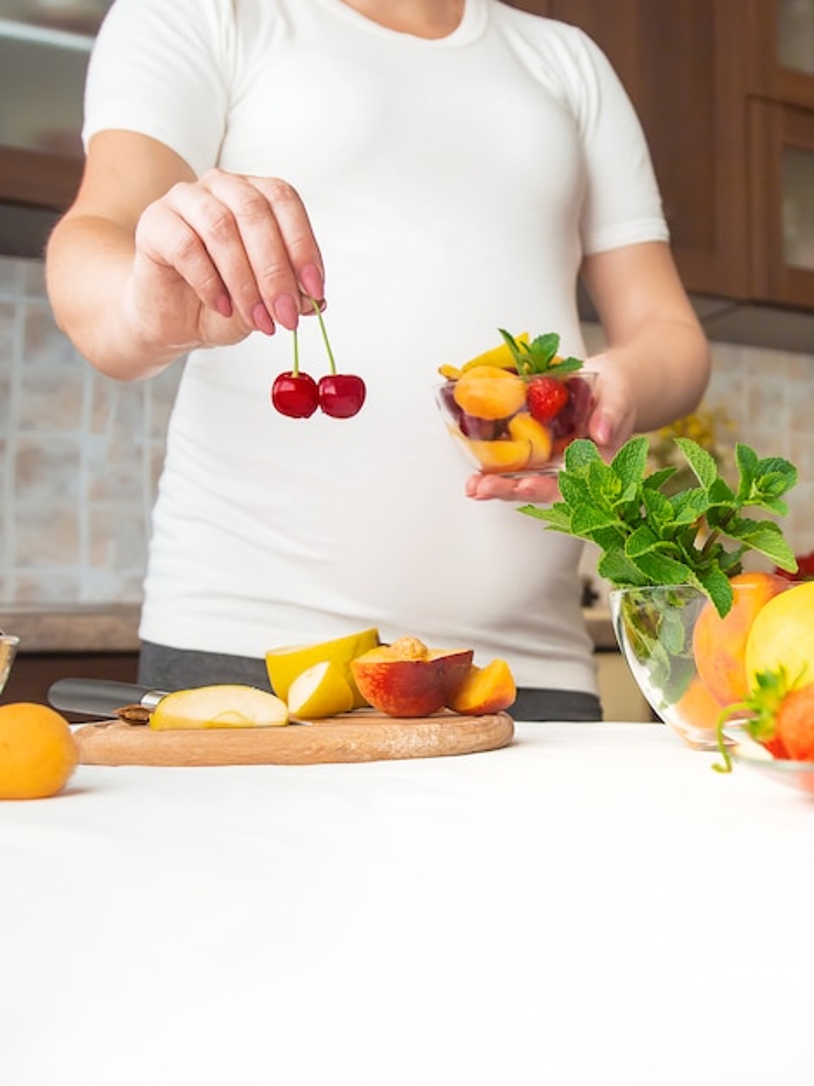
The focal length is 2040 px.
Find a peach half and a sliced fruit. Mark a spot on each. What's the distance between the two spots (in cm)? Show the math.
Peach half: pixel (410, 677), depth: about 122.4 cm
Sliced fruit: pixel (219, 708), depth: about 121.2 cm
Gap across the image: about 11.5 cm
Depth gap = 122.4 - 121.2 = 1.2 cm
Total distance = sqrt(gap across the image^2 + depth gap^2) = sqrt(11.5^2 + 1.2^2) = 11.6 cm
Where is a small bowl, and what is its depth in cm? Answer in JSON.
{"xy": [514, 420], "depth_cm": 144.7}
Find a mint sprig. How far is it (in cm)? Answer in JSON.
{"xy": [672, 519], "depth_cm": 109.2}
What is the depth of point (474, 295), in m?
1.675
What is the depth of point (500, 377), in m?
1.429
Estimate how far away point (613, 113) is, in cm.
187.0
